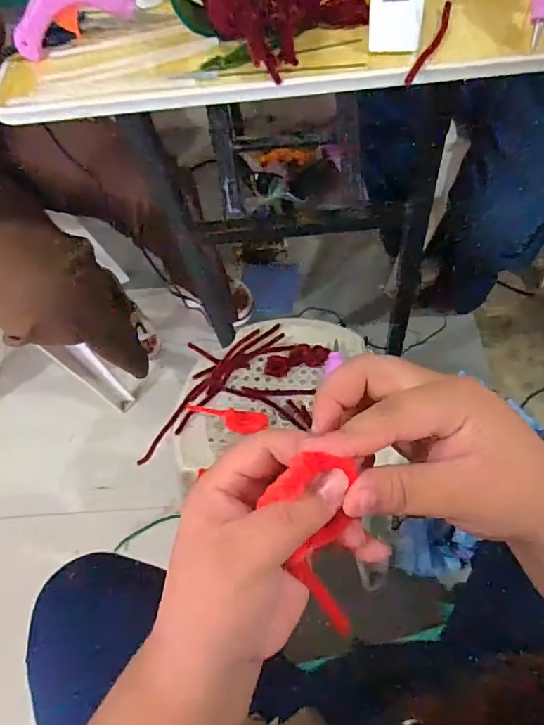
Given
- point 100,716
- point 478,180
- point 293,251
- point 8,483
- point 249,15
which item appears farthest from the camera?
point 293,251

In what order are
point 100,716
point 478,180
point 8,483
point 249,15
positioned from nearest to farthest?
point 100,716, point 249,15, point 478,180, point 8,483

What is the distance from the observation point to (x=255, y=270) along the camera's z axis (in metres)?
1.274

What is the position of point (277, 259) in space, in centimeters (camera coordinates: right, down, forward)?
(1.8, -26.9, 127.4)

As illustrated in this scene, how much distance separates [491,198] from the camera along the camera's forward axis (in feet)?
3.149

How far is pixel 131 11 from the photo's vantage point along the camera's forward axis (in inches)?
21.25

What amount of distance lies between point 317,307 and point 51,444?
712 millimetres

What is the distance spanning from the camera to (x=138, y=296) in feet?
4.432

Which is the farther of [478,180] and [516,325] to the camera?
[516,325]

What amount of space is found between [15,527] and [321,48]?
1075 mm

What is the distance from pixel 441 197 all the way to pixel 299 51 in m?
0.610

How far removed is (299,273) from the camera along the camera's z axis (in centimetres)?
127.4

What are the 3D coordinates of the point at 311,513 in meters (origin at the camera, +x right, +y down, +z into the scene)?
(0.016, 0.062, 0.194)

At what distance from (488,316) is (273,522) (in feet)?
3.937

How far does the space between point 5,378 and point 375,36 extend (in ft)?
3.858

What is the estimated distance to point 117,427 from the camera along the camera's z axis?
1164 millimetres

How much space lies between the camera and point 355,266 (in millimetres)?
1254

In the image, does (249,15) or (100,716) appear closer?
(100,716)

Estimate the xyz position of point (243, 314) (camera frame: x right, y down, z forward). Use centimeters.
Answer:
(-6.7, -11.5, 119.0)

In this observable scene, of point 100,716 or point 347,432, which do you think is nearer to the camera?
point 347,432

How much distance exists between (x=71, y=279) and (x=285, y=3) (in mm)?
645

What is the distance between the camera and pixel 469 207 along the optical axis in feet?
3.247

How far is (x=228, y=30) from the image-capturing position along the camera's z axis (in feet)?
1.653
